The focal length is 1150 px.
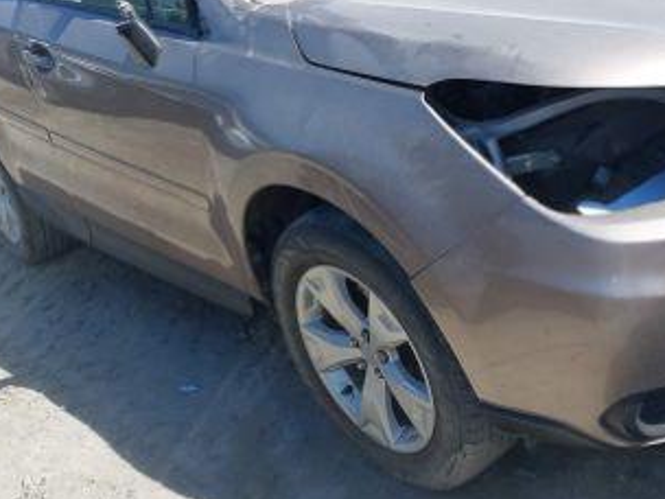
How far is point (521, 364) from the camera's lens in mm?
2484

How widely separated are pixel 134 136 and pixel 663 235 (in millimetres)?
1883

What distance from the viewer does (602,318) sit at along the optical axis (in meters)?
2.30

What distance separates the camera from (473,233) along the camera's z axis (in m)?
2.44

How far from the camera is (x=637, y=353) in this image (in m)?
2.32

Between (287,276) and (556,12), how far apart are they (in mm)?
1033

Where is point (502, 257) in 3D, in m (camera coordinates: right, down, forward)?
(0.36, 0.02, 2.40)

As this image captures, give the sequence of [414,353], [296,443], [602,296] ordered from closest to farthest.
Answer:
[602,296] → [414,353] → [296,443]

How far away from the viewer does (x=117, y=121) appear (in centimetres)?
366

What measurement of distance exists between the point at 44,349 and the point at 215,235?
5.08ft

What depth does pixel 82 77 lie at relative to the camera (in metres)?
3.77

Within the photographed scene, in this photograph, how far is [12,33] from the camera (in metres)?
4.21

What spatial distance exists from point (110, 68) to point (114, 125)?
0.65 ft

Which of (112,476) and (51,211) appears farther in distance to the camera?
(51,211)

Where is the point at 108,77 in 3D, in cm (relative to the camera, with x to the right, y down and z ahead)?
(-70, -54, 360)

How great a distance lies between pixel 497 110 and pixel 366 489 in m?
1.21

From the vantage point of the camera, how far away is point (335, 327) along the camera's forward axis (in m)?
3.14

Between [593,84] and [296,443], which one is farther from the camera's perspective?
[296,443]

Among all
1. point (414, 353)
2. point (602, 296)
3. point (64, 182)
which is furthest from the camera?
point (64, 182)

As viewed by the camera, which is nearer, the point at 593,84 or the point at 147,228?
the point at 593,84

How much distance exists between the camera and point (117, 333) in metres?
4.60

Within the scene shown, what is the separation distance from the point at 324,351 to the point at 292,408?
637 mm

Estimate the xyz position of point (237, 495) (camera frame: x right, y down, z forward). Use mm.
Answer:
(-277, 720, 3428)
